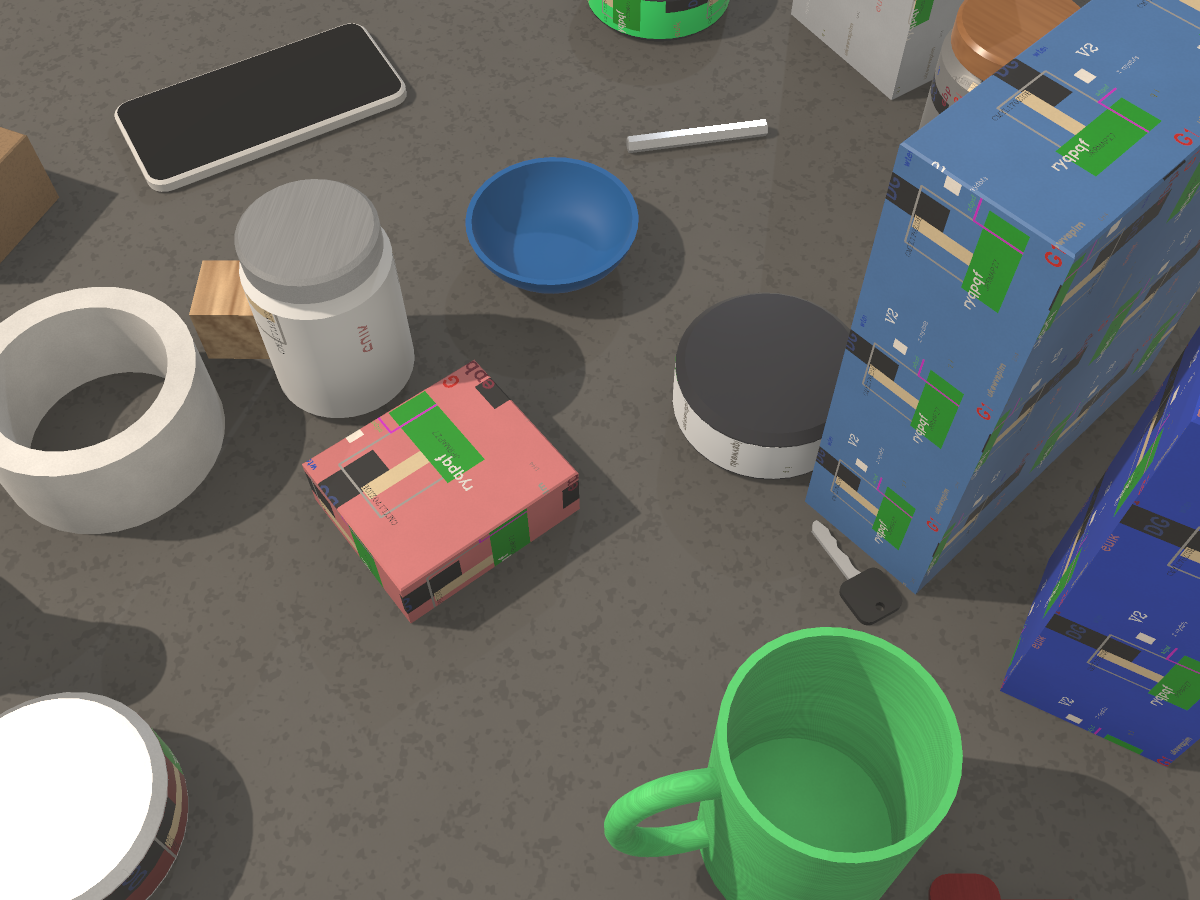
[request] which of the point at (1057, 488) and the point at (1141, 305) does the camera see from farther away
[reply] point at (1057, 488)
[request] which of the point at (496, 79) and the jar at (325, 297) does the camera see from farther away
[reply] point at (496, 79)
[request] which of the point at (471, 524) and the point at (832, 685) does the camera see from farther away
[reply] point at (471, 524)
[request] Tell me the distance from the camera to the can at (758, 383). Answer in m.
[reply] 0.534
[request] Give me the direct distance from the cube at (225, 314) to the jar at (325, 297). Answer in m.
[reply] 0.088
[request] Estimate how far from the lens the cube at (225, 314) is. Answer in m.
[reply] 0.559
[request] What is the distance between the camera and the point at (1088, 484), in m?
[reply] 0.546
